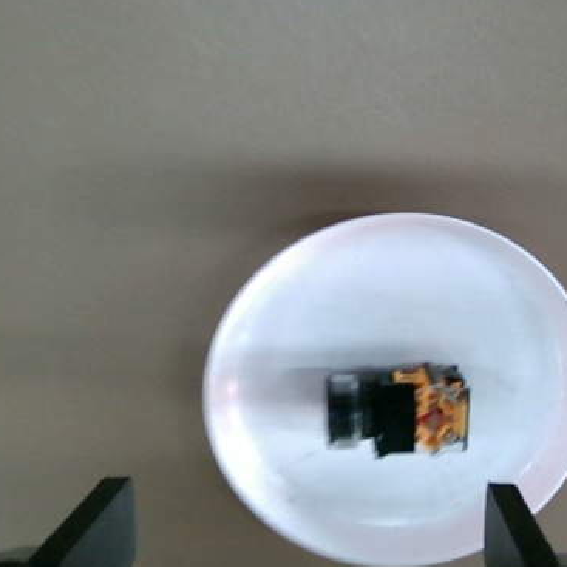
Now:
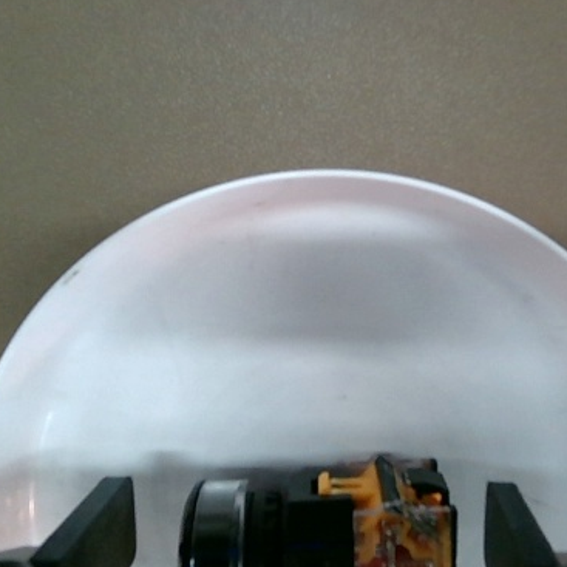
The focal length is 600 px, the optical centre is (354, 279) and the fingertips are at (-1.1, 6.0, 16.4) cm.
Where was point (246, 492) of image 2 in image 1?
[357, 381]
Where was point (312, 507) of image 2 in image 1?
[392, 388]
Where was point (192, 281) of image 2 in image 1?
[322, 269]
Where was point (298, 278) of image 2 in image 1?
[380, 266]
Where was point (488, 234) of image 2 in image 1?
[488, 244]
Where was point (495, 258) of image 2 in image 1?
[492, 256]
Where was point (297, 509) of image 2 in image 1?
[384, 389]
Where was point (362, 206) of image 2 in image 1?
[418, 229]
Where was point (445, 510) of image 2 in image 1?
[462, 390]
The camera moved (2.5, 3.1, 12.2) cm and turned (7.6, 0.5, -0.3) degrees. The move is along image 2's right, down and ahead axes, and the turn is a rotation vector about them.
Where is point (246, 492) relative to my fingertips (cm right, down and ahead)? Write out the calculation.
Same point in image 1: (357, 381)
Lens distortion: small
With the camera's turn undone = (357, 381) rotated by (-7.6, -0.5, 0.3) degrees = (351, 465)
Disparity in x = 351 - 246 = 105 px
Pixels from centre = 351 - 354 = -3 px
Depth = (focal length * move right - pixels from centre * move ahead) / disparity = (600 * 2.5 - (-3) * 12.2) / 105 = (1500 - (-36.6)) / 105 = 1536.6 / 105 = 14.6 cm
Right of the camera = (x - centre x) * depth / focal length = (246 - 354) * 14.6 / 600 = -2.6 cm
Down from the camera = (y - centre y) * depth / focal length = (492 - 279) * 14.6 / 600 = 5.2 cm
From the fingertips = (right, down, depth) - fingertips = (-2.6, 5.2, 14.6) - (-1.1, 6.0, 16.4) = (-1.5, -0.8, -1.8) cm
Would the fingertips close on that exact spot? yes
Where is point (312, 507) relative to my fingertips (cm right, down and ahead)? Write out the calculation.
Same point in image 1: (392, 388)
Lens distortion: small
With the camera's turn undone = (392, 388) rotated by (-7.6, -0.5, 0.3) degrees = (387, 473)
Disparity in x = 387 - 312 = 75 px
Pixels from centre = 387 - 354 = 33 px
Depth = (focal length * move right - pixels from centre * move ahead) / disparity = (600 * 2.5 - 33 * 12.2) / 75 = (1500 - 402.6) / 75 = 1097.4 / 75 = 14.6 cm
Right of the camera = (x - centre x) * depth / focal length = (312 - 354) * 14.6 / 600 = -1.0 cm
Down from the camera = (y - centre y) * depth / focal length = (507 - 279) * 14.6 / 600 = 5.5 cm
From the fingertips = (right, down, depth) - fingertips = (-1.0, 5.5, 14.6) - (-1.1, 6.0, 16.4) = (0.1, -0.5, -1.8) cm
Would the fingertips close on that exact spot? yes
